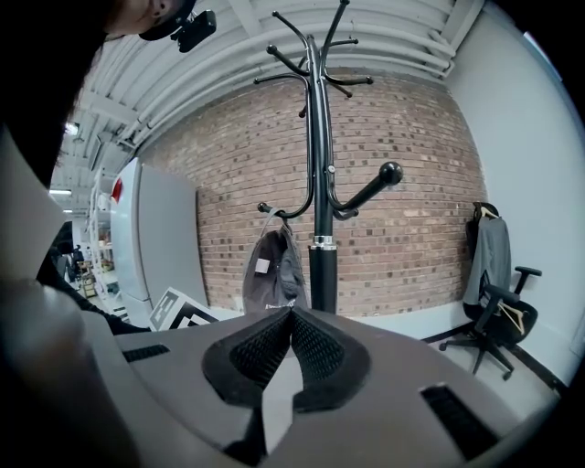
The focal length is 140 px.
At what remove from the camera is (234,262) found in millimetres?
1026

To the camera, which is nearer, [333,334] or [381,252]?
[333,334]

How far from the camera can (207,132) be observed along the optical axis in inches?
39.59

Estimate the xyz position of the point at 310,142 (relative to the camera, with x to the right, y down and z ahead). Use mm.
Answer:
(33, -183, 233)

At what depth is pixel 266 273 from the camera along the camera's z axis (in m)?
0.304

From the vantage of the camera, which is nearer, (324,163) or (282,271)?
(324,163)

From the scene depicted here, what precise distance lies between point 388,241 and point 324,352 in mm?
956

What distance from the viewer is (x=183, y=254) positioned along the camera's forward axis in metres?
0.878

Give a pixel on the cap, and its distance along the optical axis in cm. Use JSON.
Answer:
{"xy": [272, 266], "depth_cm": 30.9}

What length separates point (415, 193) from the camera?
737 mm

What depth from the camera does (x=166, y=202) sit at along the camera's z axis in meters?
0.732

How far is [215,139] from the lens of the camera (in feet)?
3.248

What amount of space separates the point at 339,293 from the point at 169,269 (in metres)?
1.190

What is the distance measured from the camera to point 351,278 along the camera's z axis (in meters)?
0.865

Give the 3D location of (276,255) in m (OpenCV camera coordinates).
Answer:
(-0.038, 0.041, 0.307)

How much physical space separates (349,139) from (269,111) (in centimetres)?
68.7

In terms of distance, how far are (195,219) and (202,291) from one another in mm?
622

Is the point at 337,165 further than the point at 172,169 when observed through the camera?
No
